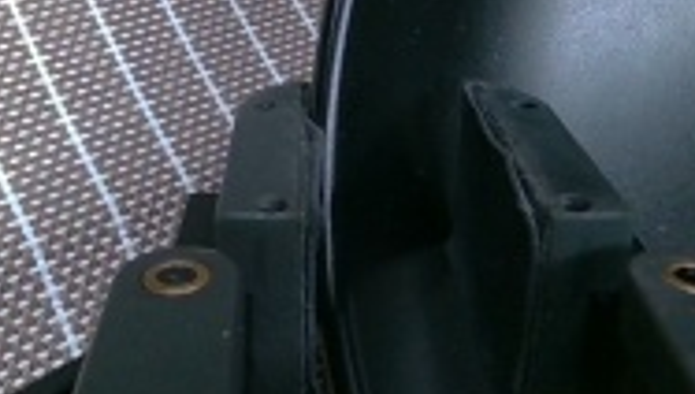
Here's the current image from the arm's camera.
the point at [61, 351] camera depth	0.118 m
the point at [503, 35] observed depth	0.130 m
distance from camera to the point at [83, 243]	0.123 m
